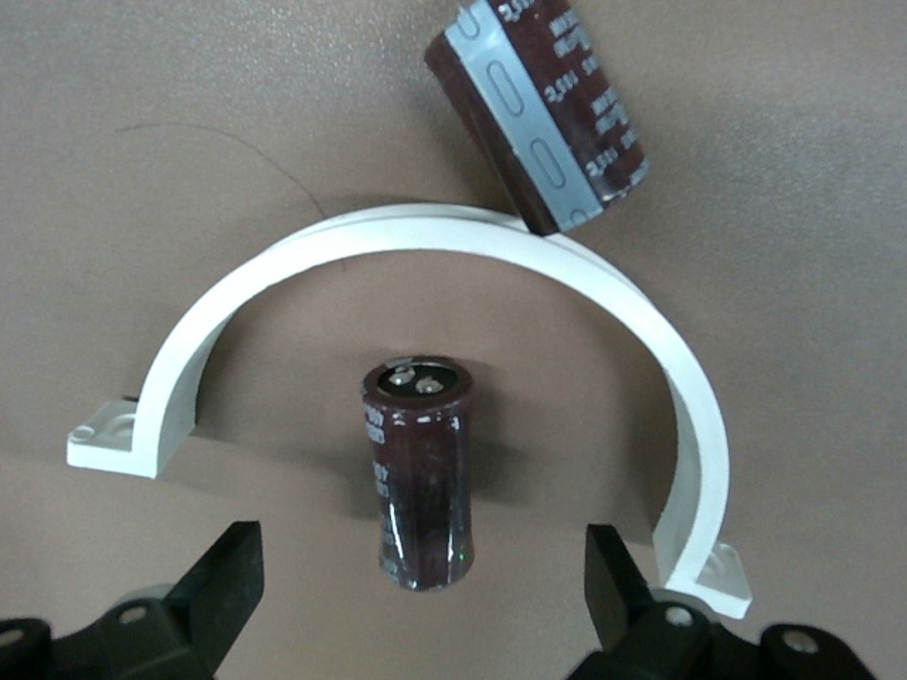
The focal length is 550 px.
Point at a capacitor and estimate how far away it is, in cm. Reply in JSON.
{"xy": [417, 397], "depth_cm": 14.0}
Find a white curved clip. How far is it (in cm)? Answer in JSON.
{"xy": [131, 438], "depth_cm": 15.2}
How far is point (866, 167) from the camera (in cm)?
13.2
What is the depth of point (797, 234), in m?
0.14
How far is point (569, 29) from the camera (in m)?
0.10
